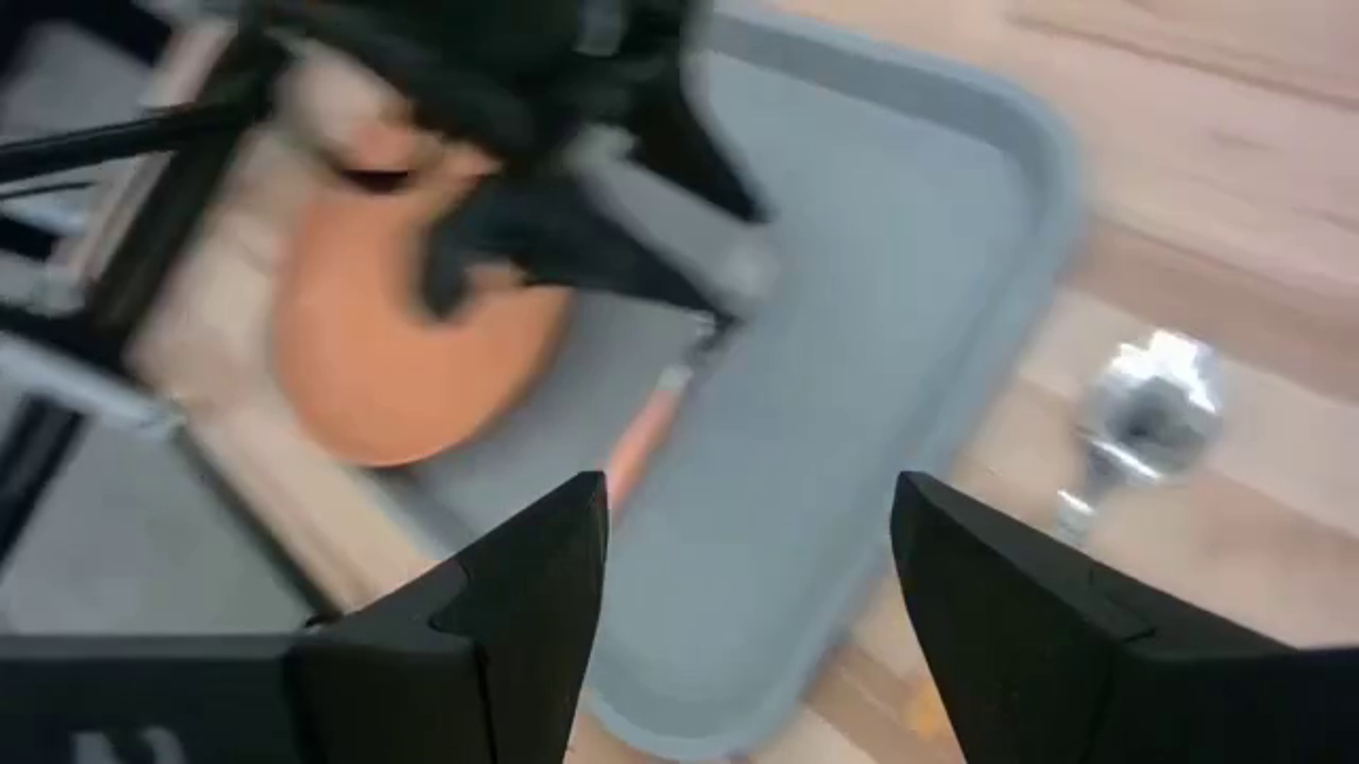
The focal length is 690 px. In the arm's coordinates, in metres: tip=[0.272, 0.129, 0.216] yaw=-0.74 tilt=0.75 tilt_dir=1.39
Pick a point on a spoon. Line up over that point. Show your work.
Spoon: pixel (1149, 425)
Where the gripper would land: (934, 544)
Error right in the picture ≈ 0.089 m
Error up in the picture ≈ 0.046 m
Picture right, in the arm's axes = (cos(yaw), sin(yaw)) = (cos(-0.74), sin(-0.74)) = (0.738, -0.674)
Picture up, in the arm's axes = (-sin(yaw), cos(yaw)) = (0.674, 0.738)
Move = error right × picture right + error up × picture up = 0.089 × (0.738, -0.674) + 0.046 × (0.674, 0.738) = (0.097, -0.026) m
Goal = tip + move = (0.272, 0.129) + (0.097, -0.026) = (0.369, 0.103) m
Length of the move = √(0.097² + (-0.026)²) = 0.100 m
Lined up already (within 0.02 m)? 0.100 ≥ 0.02, so no
